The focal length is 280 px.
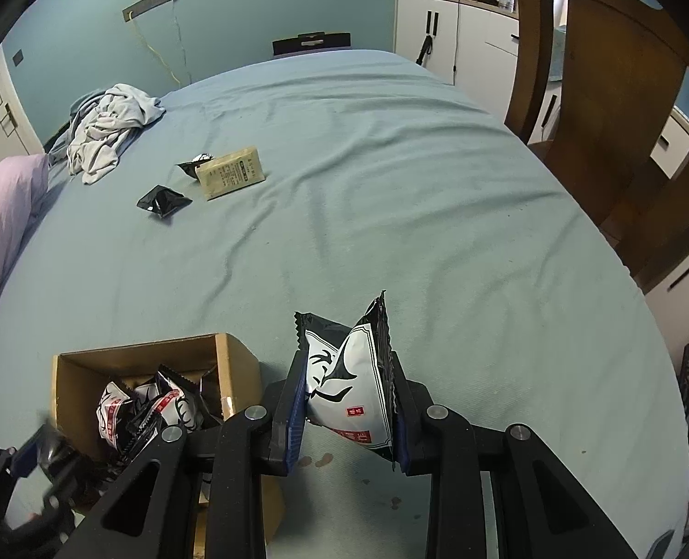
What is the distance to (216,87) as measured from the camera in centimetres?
54.8

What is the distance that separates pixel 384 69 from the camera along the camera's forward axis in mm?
545

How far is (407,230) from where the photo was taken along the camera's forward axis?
11.14 inches

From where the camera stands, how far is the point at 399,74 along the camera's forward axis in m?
0.526

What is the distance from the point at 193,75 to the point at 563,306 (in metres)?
1.853

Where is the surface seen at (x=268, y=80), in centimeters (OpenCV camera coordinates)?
(-17.8, -46.9, 52.7)

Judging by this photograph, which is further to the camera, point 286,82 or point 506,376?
point 286,82

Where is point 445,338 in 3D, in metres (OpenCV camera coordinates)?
(0.085, 0.049, 0.225)

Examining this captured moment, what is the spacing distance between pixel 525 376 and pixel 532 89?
0.480 metres

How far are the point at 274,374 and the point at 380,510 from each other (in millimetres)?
139

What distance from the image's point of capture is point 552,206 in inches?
12.15

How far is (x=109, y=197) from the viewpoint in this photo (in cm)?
35.0

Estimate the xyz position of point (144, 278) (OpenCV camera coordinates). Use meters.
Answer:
(-0.225, -0.002, 0.262)

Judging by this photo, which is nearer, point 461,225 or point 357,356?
point 357,356

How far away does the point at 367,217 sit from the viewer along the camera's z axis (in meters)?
0.292

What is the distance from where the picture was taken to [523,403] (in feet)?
0.625

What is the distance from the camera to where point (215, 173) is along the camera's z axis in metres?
0.297

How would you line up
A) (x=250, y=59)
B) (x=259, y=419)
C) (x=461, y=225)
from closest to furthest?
(x=259, y=419)
(x=461, y=225)
(x=250, y=59)

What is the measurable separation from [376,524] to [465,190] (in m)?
0.359

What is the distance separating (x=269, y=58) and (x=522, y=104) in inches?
57.26

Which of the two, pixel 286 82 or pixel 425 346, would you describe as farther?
pixel 286 82

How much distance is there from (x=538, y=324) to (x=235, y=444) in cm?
27.1

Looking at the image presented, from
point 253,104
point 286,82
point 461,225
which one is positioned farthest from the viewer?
point 286,82
